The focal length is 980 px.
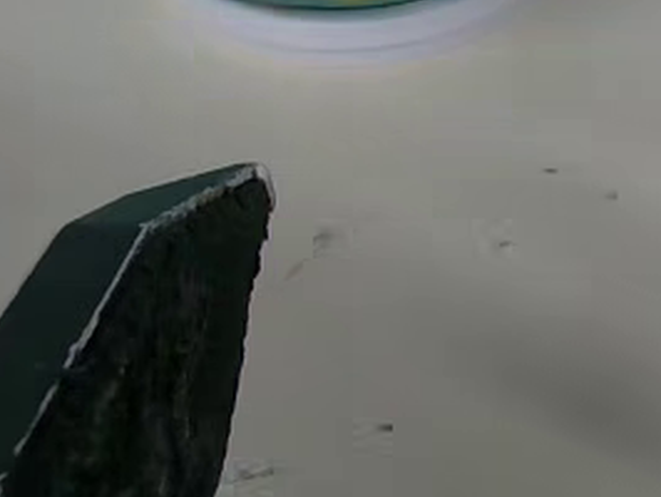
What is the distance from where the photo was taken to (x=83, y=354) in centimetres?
6.8

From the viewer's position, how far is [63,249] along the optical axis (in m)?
0.078

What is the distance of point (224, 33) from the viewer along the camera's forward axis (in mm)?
272

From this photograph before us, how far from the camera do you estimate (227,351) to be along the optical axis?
0.311 feet

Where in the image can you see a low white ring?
(366,16)

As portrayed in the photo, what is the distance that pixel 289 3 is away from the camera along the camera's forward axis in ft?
0.772

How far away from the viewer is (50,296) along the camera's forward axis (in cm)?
7.3

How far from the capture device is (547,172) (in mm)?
219
